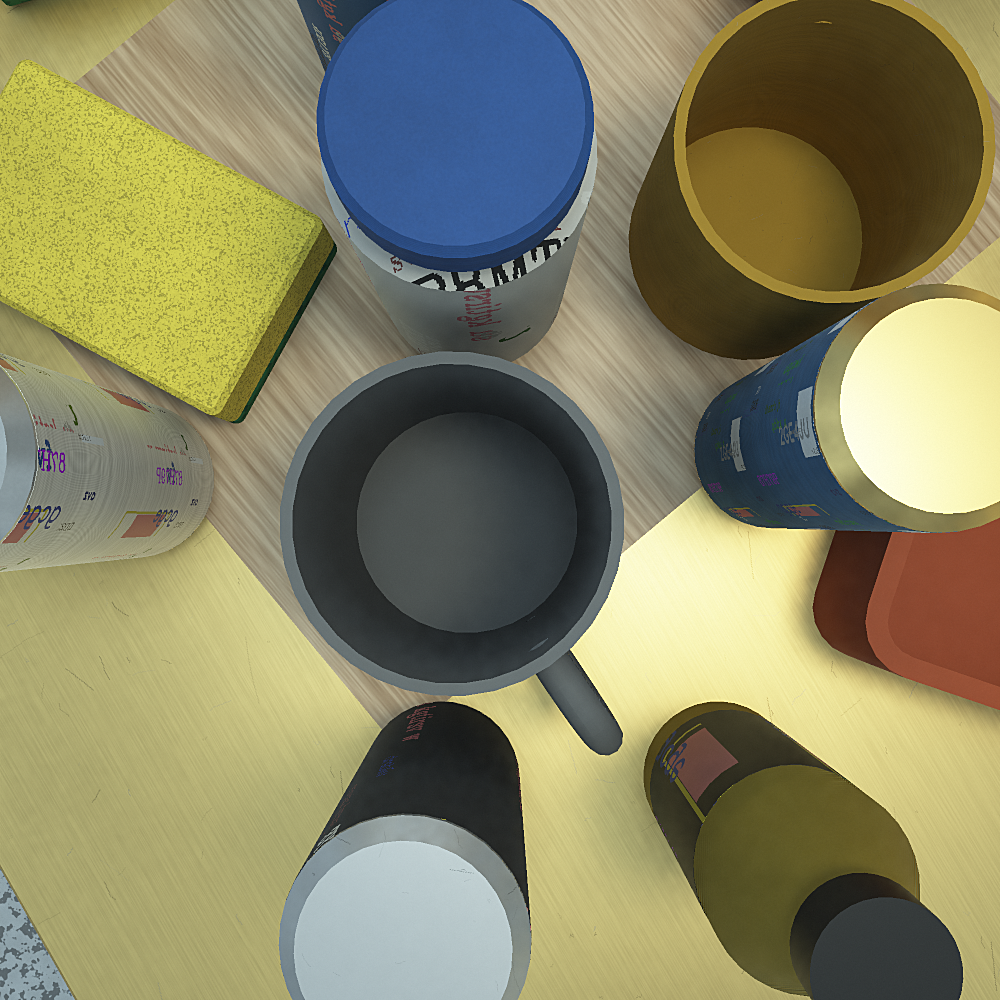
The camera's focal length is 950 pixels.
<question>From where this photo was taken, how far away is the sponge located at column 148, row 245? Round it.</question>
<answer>~30 cm</answer>
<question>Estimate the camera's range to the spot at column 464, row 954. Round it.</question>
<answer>~20 cm</answer>
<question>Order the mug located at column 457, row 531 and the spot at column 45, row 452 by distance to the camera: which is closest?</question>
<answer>the spot at column 45, row 452</answer>
